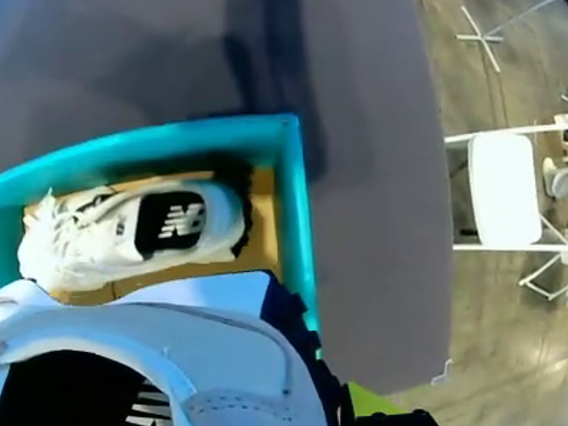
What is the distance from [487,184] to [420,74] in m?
0.59

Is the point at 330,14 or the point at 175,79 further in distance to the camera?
the point at 330,14

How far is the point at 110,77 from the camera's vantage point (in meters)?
0.33

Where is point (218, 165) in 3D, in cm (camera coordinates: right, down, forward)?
(-7.1, -5.2, 32.0)

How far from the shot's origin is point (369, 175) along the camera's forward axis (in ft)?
1.19

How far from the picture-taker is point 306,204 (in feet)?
0.69

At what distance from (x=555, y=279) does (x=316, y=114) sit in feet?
6.50

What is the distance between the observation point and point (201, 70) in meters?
0.34

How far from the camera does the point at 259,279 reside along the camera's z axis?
0.13 m

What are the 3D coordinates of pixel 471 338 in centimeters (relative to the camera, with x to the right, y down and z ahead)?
(96.0, 61.2, 122.2)

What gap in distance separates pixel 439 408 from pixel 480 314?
564 millimetres

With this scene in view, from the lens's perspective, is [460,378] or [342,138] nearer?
[342,138]

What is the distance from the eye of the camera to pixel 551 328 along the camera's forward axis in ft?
4.25

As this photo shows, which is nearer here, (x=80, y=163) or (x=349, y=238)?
(x=80, y=163)

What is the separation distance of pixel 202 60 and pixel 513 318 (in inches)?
71.64

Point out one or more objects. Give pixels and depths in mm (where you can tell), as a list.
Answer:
- lifted shoe (153, 412)
- boxed shoe (131, 227): 224 mm

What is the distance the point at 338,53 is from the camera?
36.5cm

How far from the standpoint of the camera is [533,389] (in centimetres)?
126.8
